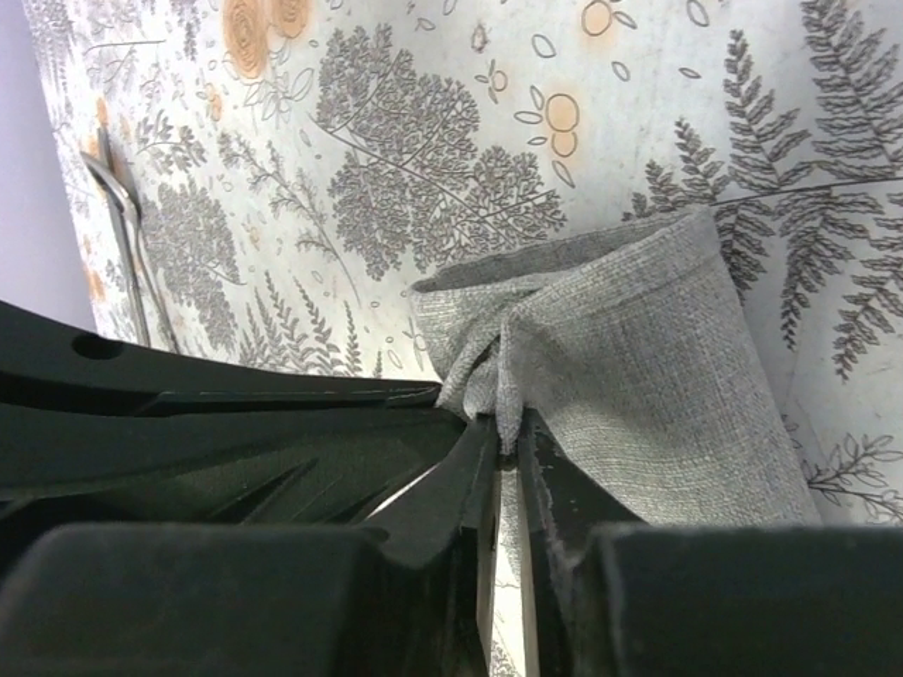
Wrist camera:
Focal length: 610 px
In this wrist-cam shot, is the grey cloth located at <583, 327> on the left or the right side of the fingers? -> right
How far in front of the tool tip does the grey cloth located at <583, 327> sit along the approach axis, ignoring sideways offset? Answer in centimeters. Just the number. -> 1.0
